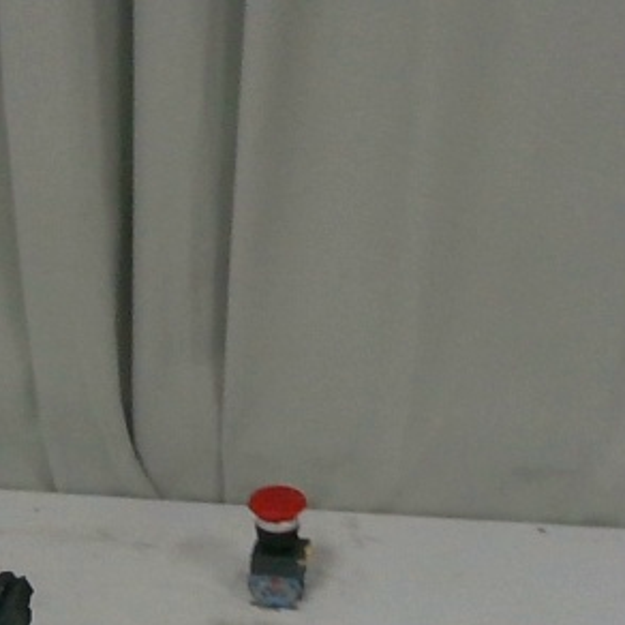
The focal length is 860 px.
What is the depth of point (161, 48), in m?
0.521
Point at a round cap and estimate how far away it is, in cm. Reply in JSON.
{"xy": [275, 504], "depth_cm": 55.2}
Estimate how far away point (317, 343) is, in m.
0.606
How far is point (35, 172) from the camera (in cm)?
56.4
